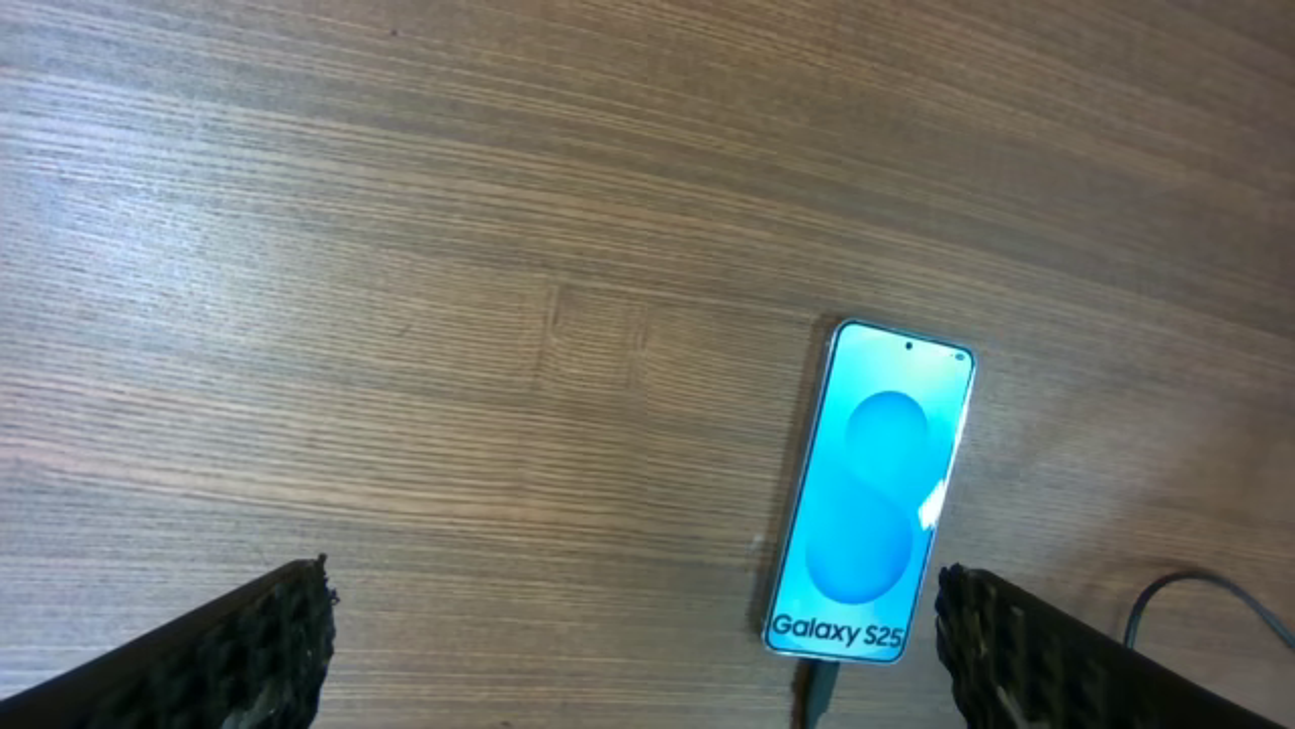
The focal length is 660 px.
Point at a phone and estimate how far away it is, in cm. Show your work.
Location: (897, 375)
Endpoints: (833, 658), (908, 335)
Apparent size = √((908 - 833)² + (658 - 335)²) = 332 px
True size ≈ 14.4 cm
Depth = focal length × true size / apparent size = 660 × 14.4 / 332 = 28.6 cm
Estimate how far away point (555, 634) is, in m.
0.265
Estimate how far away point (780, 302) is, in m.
0.276
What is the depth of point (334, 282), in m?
0.236
